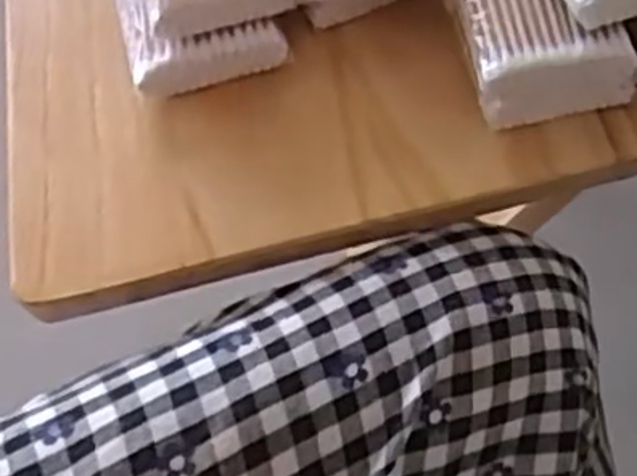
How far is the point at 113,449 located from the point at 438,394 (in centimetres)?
9.6

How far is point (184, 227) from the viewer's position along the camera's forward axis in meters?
0.35

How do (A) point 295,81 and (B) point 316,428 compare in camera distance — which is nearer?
(B) point 316,428

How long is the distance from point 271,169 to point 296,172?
10 mm

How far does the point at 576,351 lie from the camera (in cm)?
32.8

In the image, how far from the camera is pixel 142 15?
0.36 metres

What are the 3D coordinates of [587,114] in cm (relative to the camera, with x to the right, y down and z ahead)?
(10.1, -4.6, 34.3)

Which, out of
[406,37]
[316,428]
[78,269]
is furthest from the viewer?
[406,37]

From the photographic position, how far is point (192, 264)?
33.9 centimetres

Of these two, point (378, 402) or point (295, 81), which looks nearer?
point (378, 402)

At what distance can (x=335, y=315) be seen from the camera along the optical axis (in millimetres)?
317

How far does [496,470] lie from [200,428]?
9.8 cm

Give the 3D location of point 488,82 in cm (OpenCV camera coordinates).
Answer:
(5.8, -5.4, 32.2)

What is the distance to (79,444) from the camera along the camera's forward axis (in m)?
0.30

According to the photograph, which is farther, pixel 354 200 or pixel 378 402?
pixel 354 200

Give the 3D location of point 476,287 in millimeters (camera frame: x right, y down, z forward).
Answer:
(54, 17, 320)

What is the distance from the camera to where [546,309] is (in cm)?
32.5

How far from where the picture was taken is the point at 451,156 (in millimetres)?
342

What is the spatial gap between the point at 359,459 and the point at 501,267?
7.8 centimetres

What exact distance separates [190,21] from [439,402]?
0.17 m

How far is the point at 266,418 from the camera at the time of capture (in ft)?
0.98

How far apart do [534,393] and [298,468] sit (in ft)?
0.27

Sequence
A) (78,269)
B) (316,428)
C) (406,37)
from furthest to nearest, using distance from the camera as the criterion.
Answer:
(406,37) → (78,269) → (316,428)
